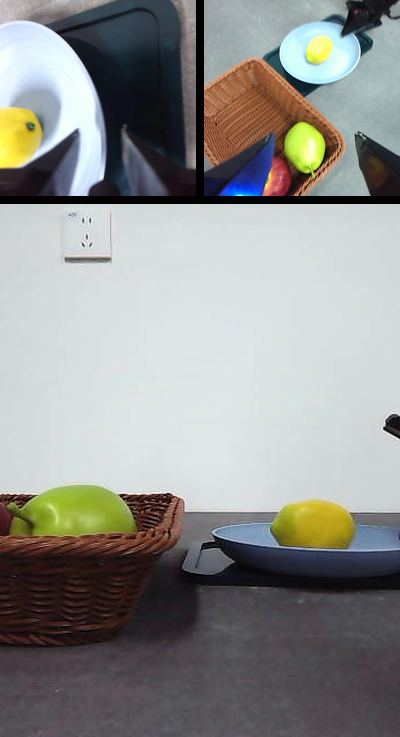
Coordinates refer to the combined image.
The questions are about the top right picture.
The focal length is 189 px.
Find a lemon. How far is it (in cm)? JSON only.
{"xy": [319, 48], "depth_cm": 43.8}
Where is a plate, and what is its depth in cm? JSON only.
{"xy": [345, 59], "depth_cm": 48.2}
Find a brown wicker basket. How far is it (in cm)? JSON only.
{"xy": [233, 104], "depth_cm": 43.1}
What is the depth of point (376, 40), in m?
0.521
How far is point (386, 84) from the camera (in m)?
0.453
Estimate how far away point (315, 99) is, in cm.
44.2
